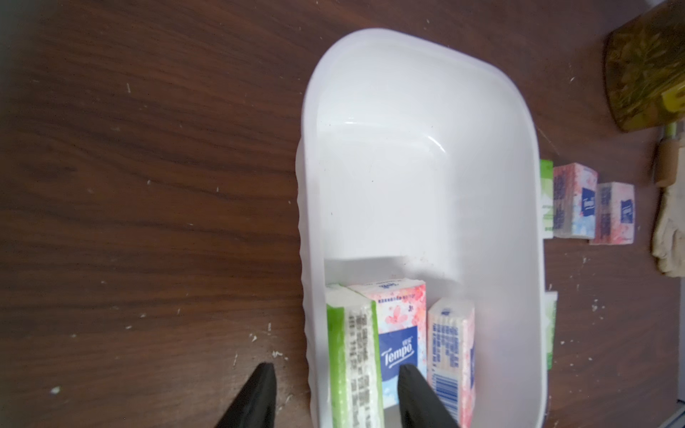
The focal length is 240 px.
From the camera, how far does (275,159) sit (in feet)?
0.502

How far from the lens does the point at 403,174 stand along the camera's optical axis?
19.3 cm

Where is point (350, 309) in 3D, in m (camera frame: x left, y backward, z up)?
(-0.004, -0.117, -0.036)

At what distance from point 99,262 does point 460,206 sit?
0.811 ft

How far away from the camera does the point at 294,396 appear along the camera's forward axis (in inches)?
6.28

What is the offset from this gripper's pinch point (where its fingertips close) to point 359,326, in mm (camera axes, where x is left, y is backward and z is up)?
(-8, -23, 6)

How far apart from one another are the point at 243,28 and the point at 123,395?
0.201 m

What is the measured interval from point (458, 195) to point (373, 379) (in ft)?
0.530

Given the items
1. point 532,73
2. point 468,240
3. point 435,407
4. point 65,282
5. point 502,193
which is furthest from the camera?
point 532,73

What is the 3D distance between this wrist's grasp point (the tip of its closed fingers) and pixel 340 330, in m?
0.021

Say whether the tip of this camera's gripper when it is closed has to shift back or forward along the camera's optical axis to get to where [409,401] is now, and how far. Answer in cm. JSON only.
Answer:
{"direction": "back", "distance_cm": 2.0}

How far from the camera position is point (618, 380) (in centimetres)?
37.3

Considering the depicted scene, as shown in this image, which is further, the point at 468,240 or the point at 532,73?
the point at 532,73

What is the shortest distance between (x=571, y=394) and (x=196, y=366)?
1.447 feet

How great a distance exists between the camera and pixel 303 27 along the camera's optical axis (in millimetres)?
159

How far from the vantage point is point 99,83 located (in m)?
0.118

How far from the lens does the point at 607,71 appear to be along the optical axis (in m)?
0.329

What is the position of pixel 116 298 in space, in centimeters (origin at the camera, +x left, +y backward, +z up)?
(11.4, -12.1, -3.2)

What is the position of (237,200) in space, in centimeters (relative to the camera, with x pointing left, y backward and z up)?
(6.3, -14.4, 1.6)

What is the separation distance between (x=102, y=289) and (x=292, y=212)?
0.102m

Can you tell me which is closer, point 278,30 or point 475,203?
point 278,30

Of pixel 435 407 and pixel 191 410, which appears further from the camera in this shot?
pixel 191 410

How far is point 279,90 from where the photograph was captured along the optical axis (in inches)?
6.06

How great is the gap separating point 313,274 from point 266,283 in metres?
0.065

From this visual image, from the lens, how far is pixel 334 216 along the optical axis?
168 millimetres

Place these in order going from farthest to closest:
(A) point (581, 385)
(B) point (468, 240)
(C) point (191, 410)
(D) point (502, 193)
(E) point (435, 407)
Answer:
(A) point (581, 385) → (B) point (468, 240) → (D) point (502, 193) → (C) point (191, 410) → (E) point (435, 407)

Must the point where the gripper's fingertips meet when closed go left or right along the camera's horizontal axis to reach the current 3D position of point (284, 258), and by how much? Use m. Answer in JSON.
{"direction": "left", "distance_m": 0.038}
